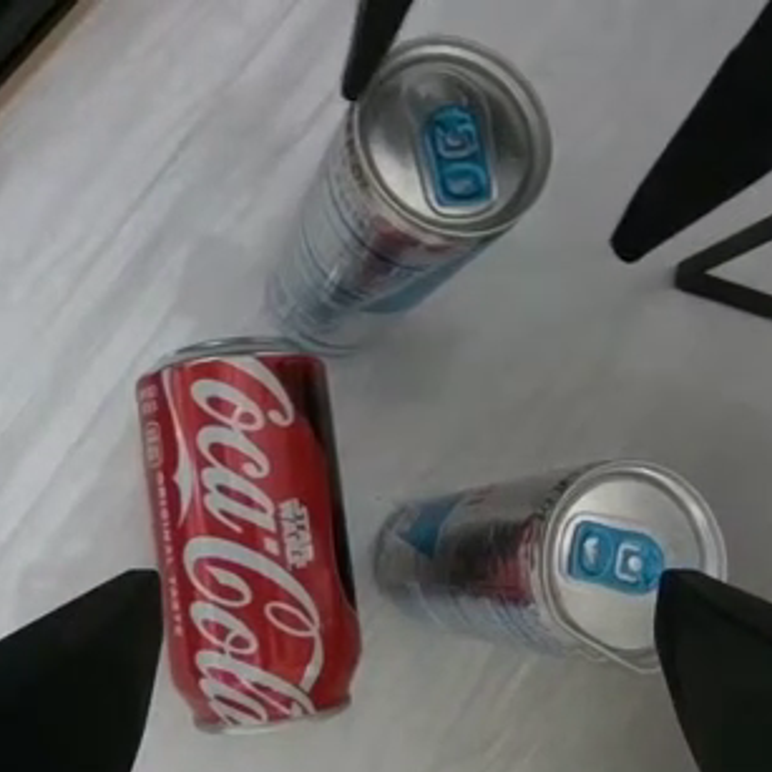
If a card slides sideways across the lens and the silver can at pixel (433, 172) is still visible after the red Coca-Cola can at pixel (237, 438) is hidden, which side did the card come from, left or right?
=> left
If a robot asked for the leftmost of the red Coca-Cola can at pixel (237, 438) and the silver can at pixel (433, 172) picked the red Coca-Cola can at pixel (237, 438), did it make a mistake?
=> no
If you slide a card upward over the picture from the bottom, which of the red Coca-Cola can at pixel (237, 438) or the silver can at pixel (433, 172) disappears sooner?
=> the red Coca-Cola can
